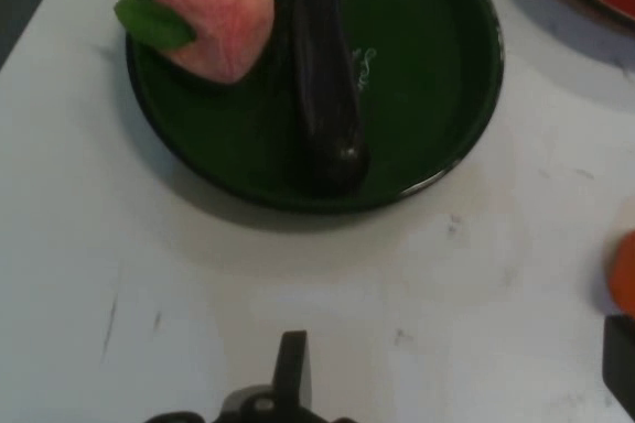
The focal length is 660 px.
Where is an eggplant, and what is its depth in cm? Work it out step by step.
Position in the image: (327, 94)
Edges: (295, 84), (354, 74)
Size in pixels = sqrt((354 - 295)^2 + (84 - 74)^2) = 60 px
Actual size ≈ 3.4 cm
Distance from the camera = focal length * actual size / size in pixels = 660 * 3.4 / 60 = 37.4 cm
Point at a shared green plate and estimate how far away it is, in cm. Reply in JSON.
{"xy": [421, 24], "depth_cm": 43.8}
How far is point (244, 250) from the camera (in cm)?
38.1
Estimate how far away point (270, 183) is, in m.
0.39
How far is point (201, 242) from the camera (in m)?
0.38
